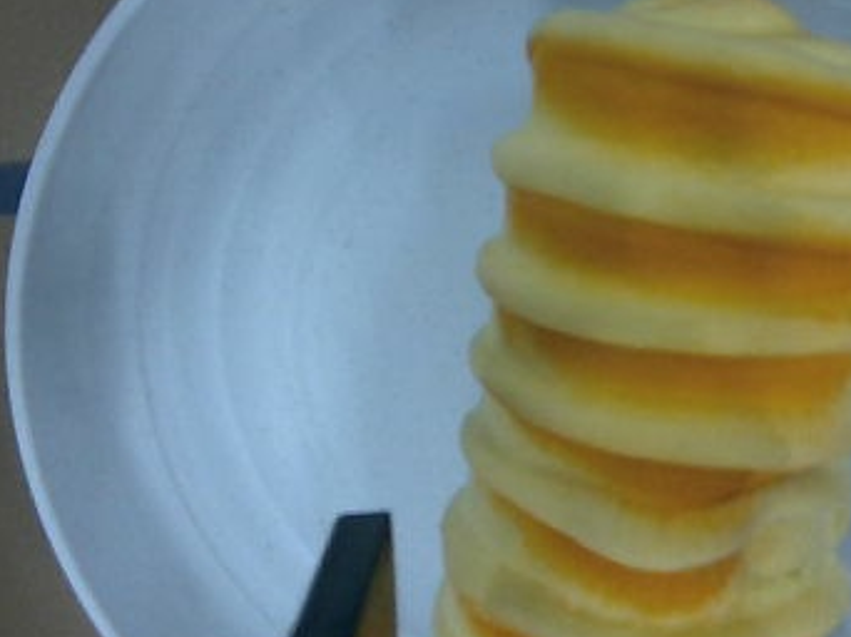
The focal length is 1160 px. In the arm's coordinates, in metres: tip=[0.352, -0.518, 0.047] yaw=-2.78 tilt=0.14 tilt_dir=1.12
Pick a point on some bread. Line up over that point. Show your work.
Bread: at (683, 349)
Where the gripper would land: (622, 562)
Gap right in the image ≈ 0.008 m
Gap up in the image ≈ 0.031 m
Image right, in the arm's axes = (cos(yaw), sin(yaw)) = (cos(-2.78), sin(-2.78)) = (-0.935, -0.354)
Image up, in the arm's axes = (-sin(yaw), cos(yaw)) = (0.354, -0.935)
Move = gap right * image right + gap up * image up = 0.008 * (-0.935, -0.354) + 0.031 * (0.354, -0.935) = (0.003, -0.032) m
New position = tip + move = (0.352, -0.518) + (0.003, -0.032) = (0.355, -0.550) m
Distance to move = sqrt(0.003^2 + (-0.032)^2) = 0.032 m
Lined up to begin with (within 0.02 m)? 0.032 >= 0.02, so no
